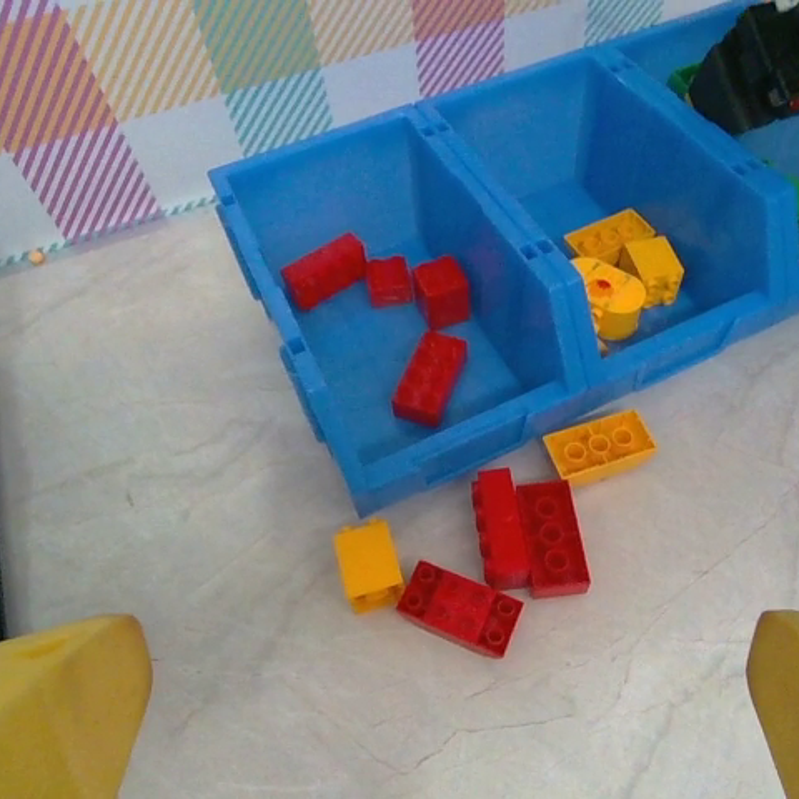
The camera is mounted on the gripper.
Q1. From the tips of the fingers, how far forward along the approach axis is the red lego @ (463, 611), in centimeters? Round it.
A1. 20 cm.

Q2. How far does the blue bin @ (481, 173) sit from the gripper fingertips, in centimeters? Round it.
A2. 37 cm.

Q3. Looking at the gripper, is the red lego @ (463, 611) off to its left or its right?
A3. Right.

